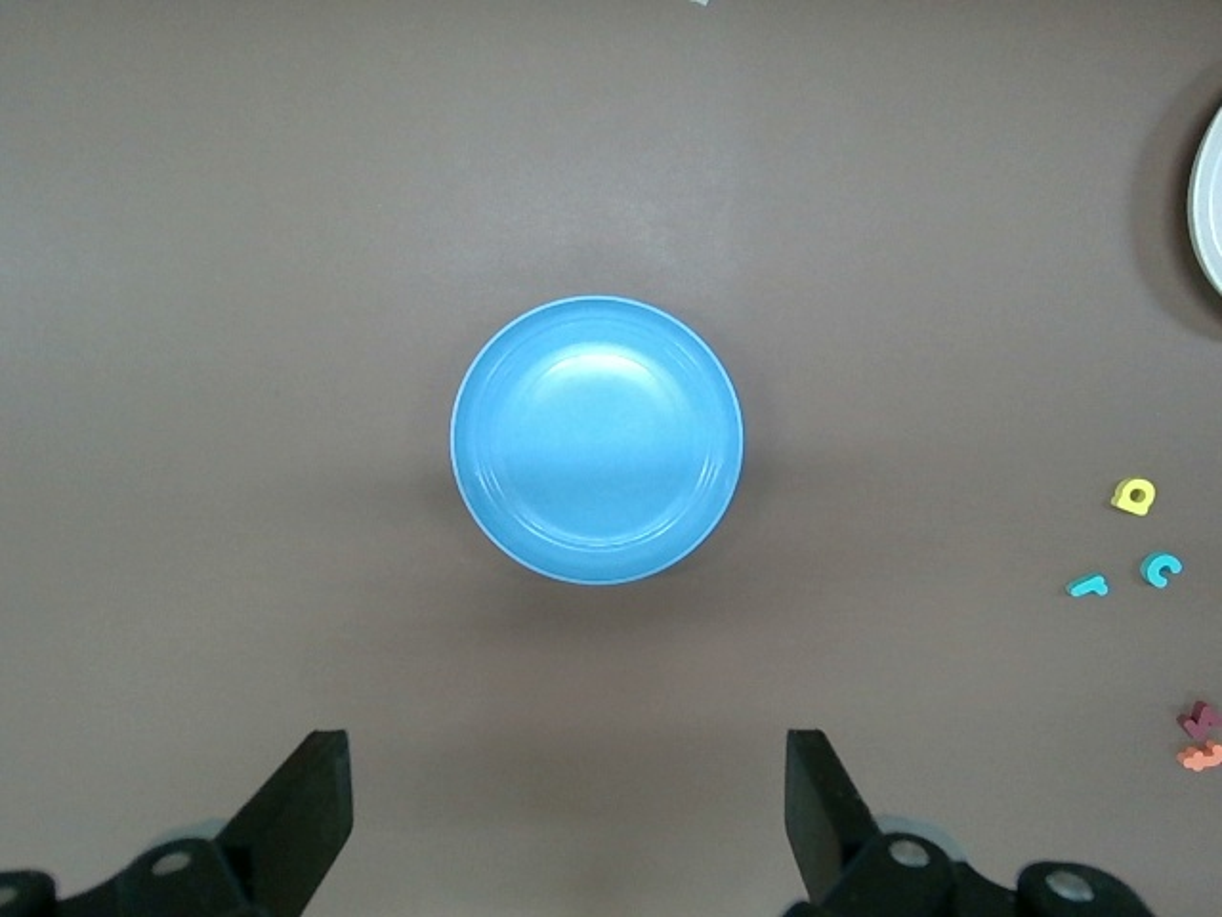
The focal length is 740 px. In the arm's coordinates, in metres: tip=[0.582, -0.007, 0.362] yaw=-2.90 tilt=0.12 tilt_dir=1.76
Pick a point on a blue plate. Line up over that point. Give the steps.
Blue plate: pixel (596, 440)
Where the gripper would land: (605, 451)
Error right in the image ≈ -0.005 m
Error up in the image ≈ 0.008 m
Image right, in the arm's axes = (cos(yaw), sin(yaw)) = (cos(-2.90), sin(-2.90)) = (-0.971, -0.239)
Image up, in the arm's axes = (-sin(yaw), cos(yaw)) = (0.239, -0.971)
Move = error right × image right + error up × image up = -0.005 × (-0.971, -0.239) + 0.008 × (0.239, -0.971) = (0.007, -0.007) m
Target = tip + move = (0.582, -0.007) + (0.007, -0.007) = (0.589, -0.014) m
Length of the move = √(0.007² + (-0.007)²) = 0.010 m
Lined up before the move (within 0.02 m)? 0.010 < 0.02, so yes
